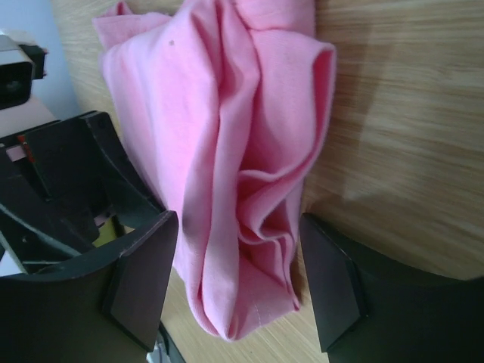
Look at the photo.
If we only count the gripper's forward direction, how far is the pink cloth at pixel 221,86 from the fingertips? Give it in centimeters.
2.8
